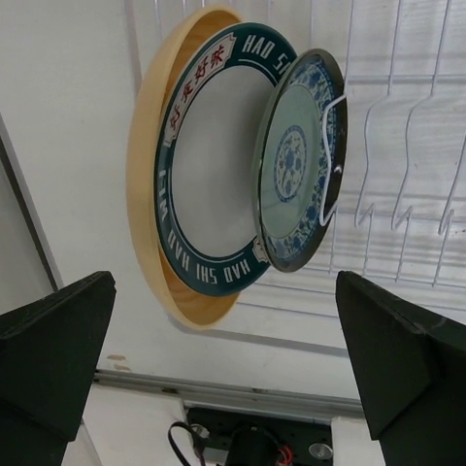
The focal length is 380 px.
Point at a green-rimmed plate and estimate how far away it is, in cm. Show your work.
Pixel: (290, 167)
Endpoints: (296, 269), (299, 56)
Span in the image = sqrt((299 - 296)**2 + (269 - 56)**2) = 213 px
Real span ~ 14.4 cm
Distance from the camera = focal length * real span / span in the image = 380 * 14.4 / 213 = 25.7 cm
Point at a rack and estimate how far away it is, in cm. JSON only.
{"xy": [438, 216], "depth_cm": 33.0}
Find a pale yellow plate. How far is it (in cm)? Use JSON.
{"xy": [198, 311], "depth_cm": 24.0}
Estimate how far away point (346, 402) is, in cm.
45.2
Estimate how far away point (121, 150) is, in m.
0.390
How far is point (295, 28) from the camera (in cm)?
29.9
